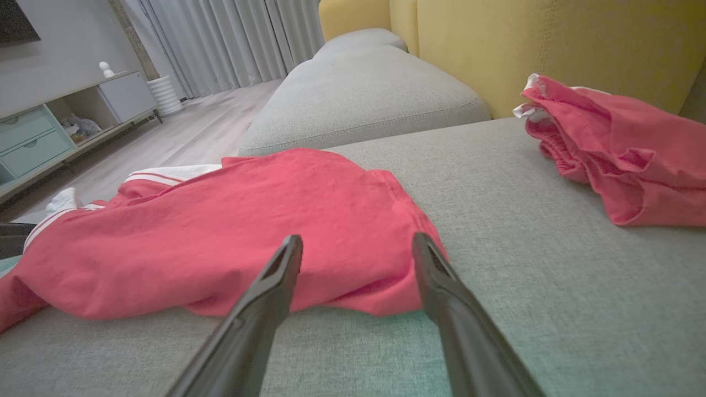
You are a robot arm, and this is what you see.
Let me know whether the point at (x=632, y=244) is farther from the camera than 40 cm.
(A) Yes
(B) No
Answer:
B
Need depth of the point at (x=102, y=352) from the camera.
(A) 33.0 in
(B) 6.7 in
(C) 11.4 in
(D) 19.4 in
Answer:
B
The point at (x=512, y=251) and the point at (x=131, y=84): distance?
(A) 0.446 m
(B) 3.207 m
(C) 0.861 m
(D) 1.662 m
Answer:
B
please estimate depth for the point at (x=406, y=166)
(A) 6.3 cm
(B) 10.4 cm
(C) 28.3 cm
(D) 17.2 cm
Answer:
C
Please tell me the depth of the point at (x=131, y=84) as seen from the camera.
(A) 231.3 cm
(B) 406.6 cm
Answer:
A
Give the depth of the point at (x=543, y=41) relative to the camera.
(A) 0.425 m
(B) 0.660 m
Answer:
A
